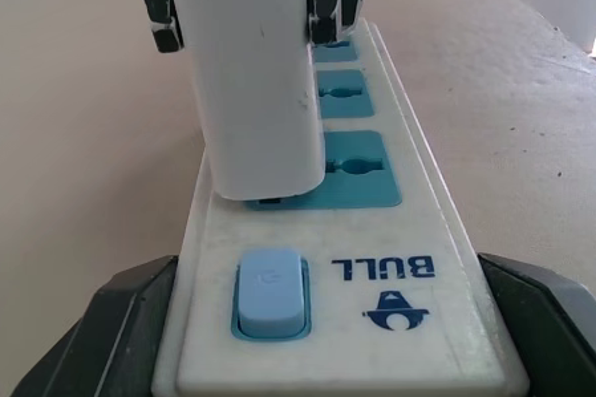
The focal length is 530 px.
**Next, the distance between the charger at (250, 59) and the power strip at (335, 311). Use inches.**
Straight line: 1.7 inches.

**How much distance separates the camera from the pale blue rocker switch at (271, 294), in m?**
Its depth is about 0.085 metres.

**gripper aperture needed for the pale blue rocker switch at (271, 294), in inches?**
I'd estimate 0.5 inches.

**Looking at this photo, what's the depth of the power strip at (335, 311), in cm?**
Estimated at 8.6 centimetres.

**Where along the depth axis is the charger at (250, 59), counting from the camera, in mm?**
88 millimetres.

